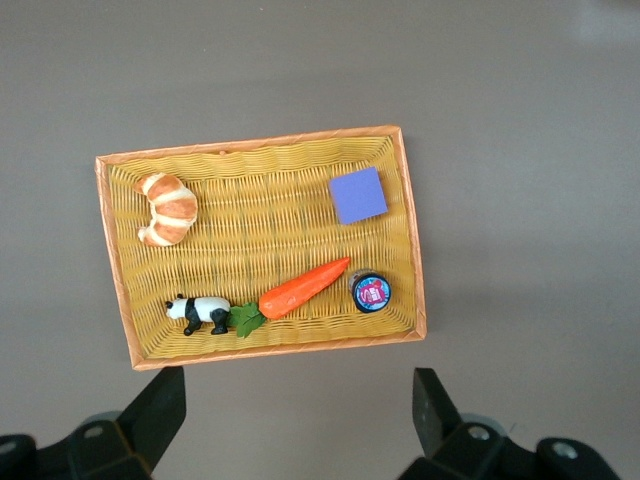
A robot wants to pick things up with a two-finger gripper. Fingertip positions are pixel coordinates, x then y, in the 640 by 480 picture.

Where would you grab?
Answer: [[327, 205], [385, 188]]

